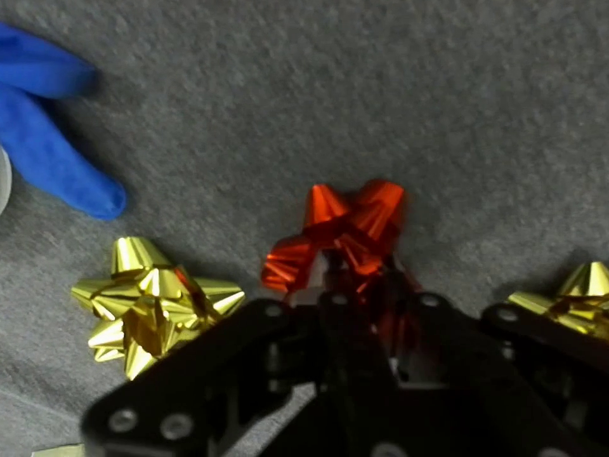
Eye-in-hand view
<question>Is there a red foil gift bow in this image?</question>
<answer>yes</answer>
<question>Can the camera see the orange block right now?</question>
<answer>no</answer>
<question>Point (150, 35) nearer to the lens than the gold bow near (157, 301)?</question>
<answer>yes</answer>
